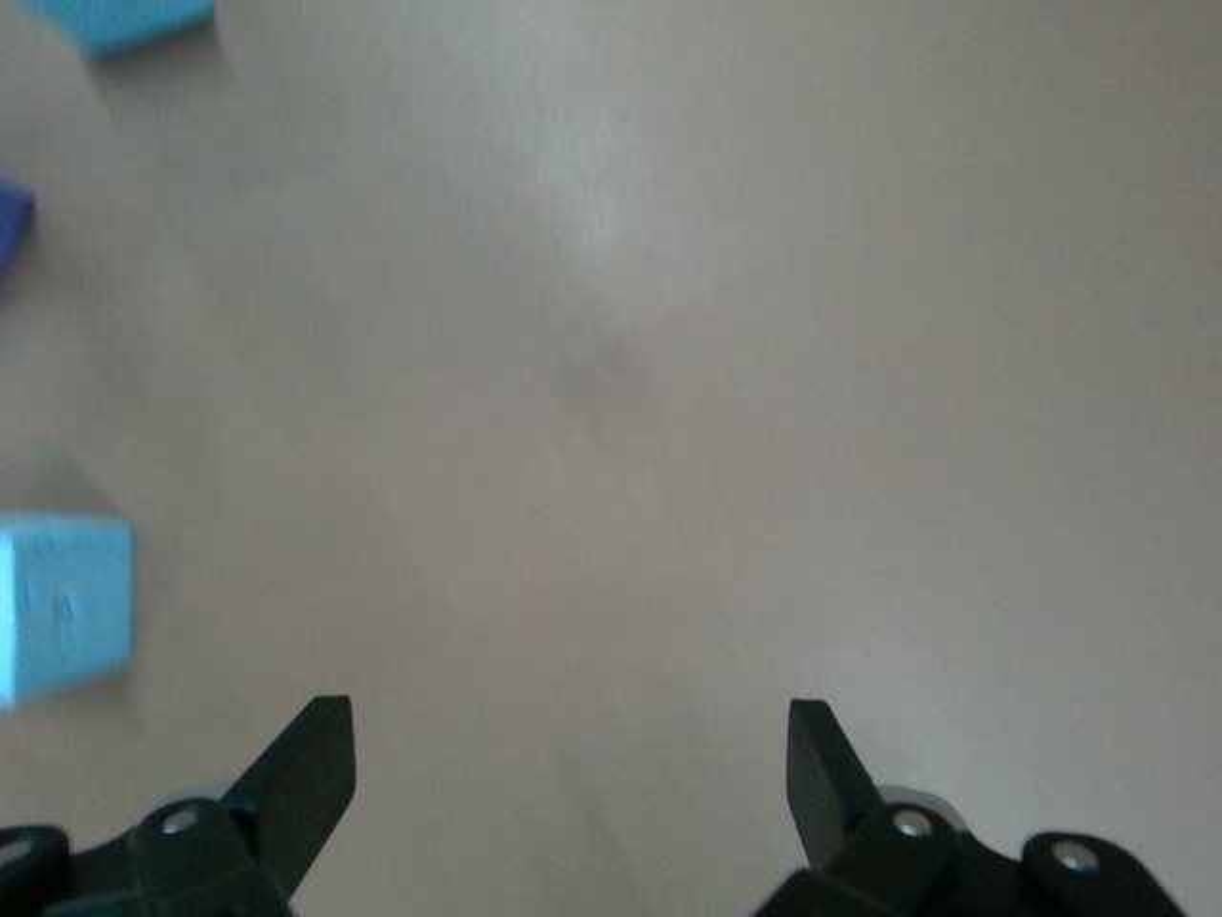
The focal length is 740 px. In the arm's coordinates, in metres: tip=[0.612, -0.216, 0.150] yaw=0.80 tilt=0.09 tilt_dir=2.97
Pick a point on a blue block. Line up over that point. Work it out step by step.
Blue block: pixel (65, 564)
Where the gripper would land: (613, 607)
Error right in the picture ≈ -0.222 m
Error up in the picture ≈ 0.026 m
Picture right, in the arm's axes = (cos(yaw), sin(yaw)) = (cos(0.80), sin(0.80)) = (0.697, 0.717)
Picture up, in the arm's axes = (-sin(yaw), cos(yaw)) = (-0.717, 0.697)
Move = error right · picture right + error up · picture up = -0.222 · (0.697, 0.717) + 0.026 · (-0.717, 0.697) = (-0.173, -0.141) m
New position = tip + move = (0.612, -0.216) + (-0.173, -0.141) = (0.439, -0.357) m
Length of the move = √((-0.173)² + (-0.141)²) = 0.223 m
Lined up to begin with (within 0.02 m)? 0.223 ≥ 0.02, so no
